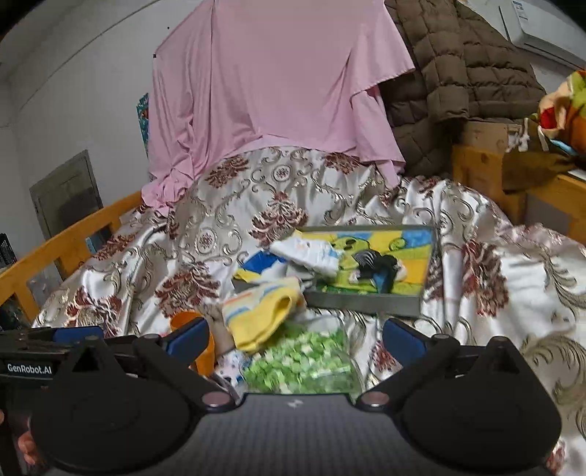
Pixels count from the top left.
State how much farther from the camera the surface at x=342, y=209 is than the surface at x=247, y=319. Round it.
approx. 37 cm
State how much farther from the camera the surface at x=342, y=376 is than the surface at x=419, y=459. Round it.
approx. 22 cm
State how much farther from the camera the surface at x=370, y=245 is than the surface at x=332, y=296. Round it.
approx. 16 cm
